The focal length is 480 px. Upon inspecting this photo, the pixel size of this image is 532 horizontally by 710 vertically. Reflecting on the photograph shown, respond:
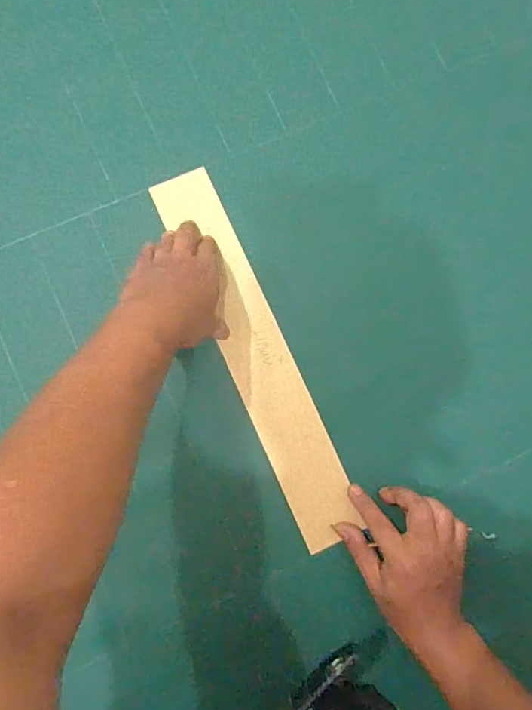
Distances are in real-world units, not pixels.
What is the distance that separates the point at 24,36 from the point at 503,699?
860mm

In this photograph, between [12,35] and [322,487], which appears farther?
[12,35]

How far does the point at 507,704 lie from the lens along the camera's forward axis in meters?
0.392

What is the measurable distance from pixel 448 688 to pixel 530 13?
70.9cm

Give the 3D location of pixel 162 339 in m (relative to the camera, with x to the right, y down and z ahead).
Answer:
(-0.074, -0.011, 0.337)

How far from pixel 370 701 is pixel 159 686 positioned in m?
0.188

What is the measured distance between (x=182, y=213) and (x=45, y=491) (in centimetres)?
35.9

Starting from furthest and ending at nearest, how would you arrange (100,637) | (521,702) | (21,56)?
(21,56) > (100,637) > (521,702)

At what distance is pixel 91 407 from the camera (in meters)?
0.267

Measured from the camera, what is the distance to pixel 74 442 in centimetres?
24.4

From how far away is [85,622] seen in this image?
1.437ft

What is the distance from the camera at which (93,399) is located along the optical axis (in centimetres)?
27.1

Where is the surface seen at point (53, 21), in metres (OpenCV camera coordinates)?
(-0.262, -0.410, 0.584)

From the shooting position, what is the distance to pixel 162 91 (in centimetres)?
54.3

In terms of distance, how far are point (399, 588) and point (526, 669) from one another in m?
0.242

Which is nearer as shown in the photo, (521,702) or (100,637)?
(521,702)

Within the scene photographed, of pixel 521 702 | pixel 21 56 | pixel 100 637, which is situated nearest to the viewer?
pixel 521 702

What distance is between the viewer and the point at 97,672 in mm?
425

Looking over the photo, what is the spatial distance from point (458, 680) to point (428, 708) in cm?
3.6

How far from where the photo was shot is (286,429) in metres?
0.487

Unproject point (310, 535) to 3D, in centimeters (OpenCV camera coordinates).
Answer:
(4.3, 17.8, 47.3)

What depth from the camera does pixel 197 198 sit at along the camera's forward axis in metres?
0.508

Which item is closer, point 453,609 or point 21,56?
point 453,609
